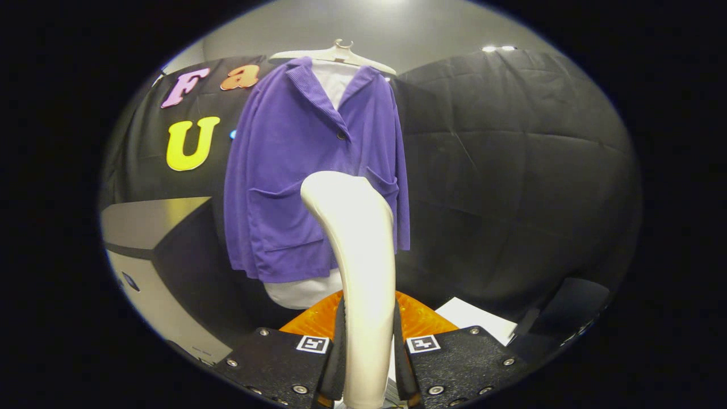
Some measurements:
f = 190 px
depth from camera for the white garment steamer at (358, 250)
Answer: 125 millimetres.
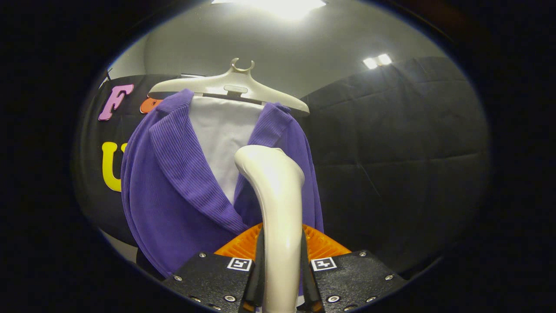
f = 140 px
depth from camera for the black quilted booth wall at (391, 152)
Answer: 456 millimetres.
